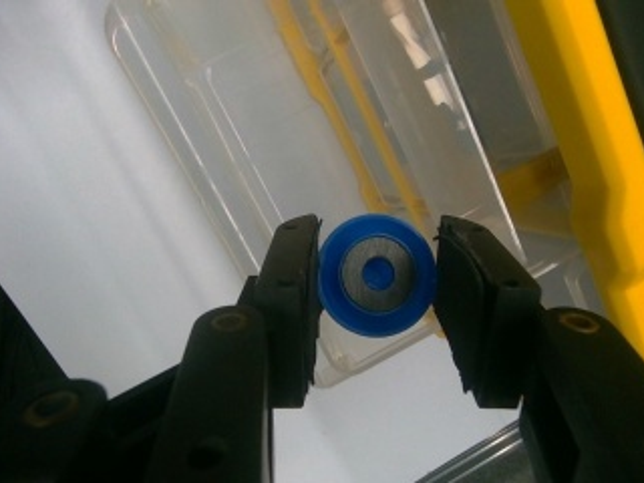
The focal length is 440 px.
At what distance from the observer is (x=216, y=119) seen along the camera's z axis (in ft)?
1.292

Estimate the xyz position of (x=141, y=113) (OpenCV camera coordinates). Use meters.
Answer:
(-0.155, -0.111, 0.385)

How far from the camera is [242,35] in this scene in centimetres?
38.6

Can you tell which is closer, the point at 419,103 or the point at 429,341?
the point at 419,103

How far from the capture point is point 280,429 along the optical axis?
447mm

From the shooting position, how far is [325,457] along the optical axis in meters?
0.459

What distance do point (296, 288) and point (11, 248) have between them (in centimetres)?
40.8

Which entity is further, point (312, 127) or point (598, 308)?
point (312, 127)

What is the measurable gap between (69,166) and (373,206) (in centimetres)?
26.6

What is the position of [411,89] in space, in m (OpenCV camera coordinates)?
(0.042, -0.071, 0.201)

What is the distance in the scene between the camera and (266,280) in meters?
0.077

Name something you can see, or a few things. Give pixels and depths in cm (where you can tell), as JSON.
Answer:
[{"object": "yellow organiser", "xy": [612, 202], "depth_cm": 11.4}, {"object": "clear drawer", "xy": [250, 190]}, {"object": "small blue disc", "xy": [377, 274], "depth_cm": 9.2}]

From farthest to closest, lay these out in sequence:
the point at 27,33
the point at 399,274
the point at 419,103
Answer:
the point at 27,33
the point at 419,103
the point at 399,274

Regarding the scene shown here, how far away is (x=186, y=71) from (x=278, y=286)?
364mm

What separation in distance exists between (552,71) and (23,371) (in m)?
0.560

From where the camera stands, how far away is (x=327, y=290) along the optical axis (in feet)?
0.304

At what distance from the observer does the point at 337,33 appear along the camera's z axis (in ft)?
0.907

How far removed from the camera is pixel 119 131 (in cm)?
38.5
